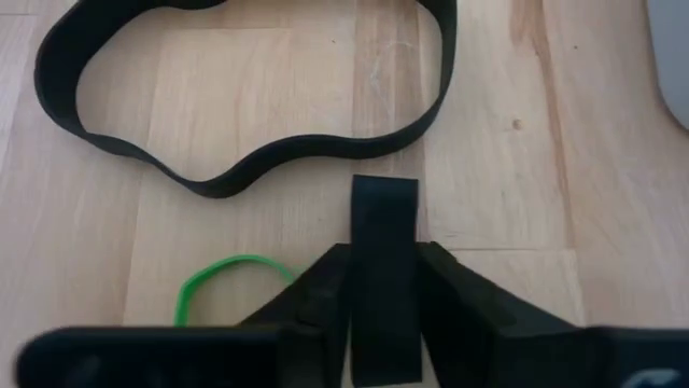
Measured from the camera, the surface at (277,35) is 11.9 centimetres away.
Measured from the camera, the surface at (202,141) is 11.1 centimetres away.
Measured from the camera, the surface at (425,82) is 11.8 centimetres away.
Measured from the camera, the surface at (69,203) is 10.5 centimetres away.
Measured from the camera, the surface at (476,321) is 6.1 centimetres away.
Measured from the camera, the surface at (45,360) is 3.4 centimetres away.
